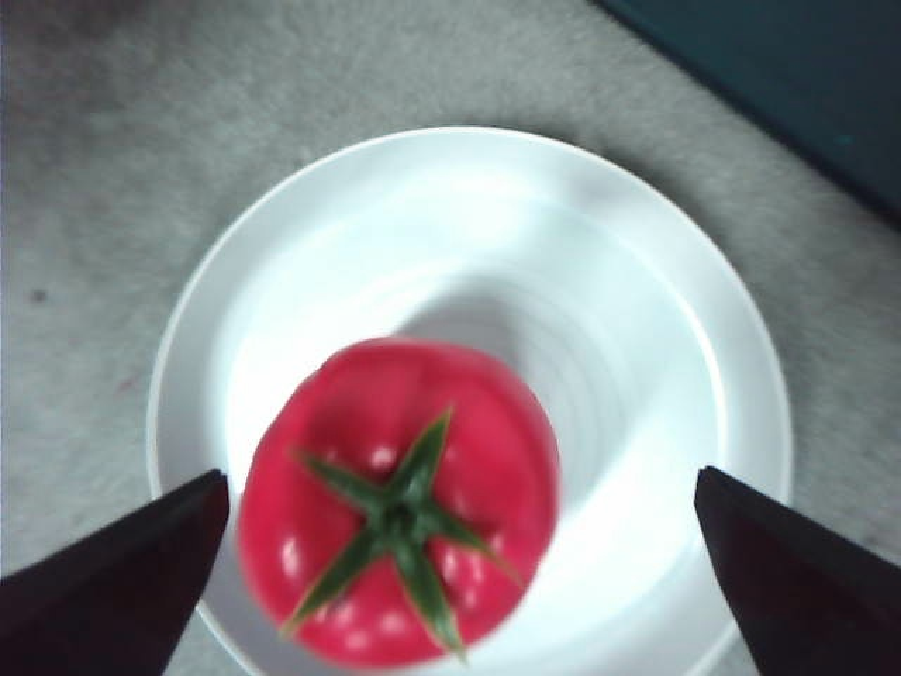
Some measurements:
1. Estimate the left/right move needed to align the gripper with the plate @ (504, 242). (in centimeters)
1.2 cm right, roughly.
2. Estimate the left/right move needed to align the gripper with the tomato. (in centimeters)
1.3 cm left, roughly.
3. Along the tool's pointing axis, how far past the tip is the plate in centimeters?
The plate: 8.7 cm.
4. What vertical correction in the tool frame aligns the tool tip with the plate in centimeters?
Shift 2.9 cm up to line up.
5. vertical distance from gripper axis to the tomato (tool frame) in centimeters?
Around 0.5 cm down, I think.
